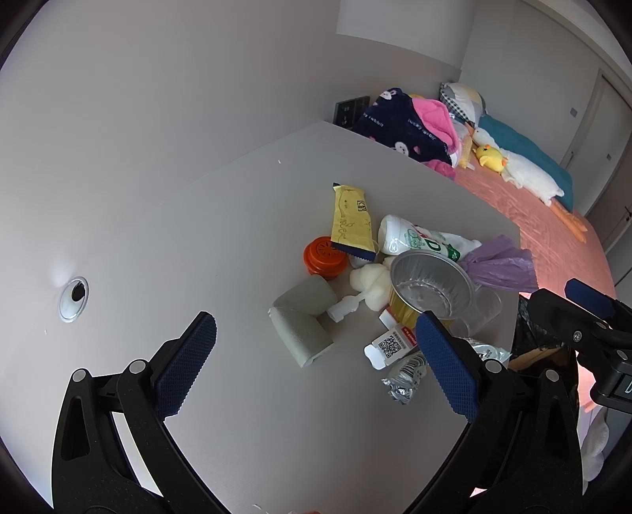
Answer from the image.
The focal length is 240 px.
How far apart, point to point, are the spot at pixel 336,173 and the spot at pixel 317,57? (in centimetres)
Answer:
Around 25.0 cm, point to point.
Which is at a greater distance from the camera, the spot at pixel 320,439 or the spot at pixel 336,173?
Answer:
The spot at pixel 336,173 is further.
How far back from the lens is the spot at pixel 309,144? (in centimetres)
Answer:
About 42.5 cm from the camera.
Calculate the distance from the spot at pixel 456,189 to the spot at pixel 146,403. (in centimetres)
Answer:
49.4 cm
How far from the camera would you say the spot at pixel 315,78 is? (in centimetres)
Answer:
Roughly 39.8 cm.
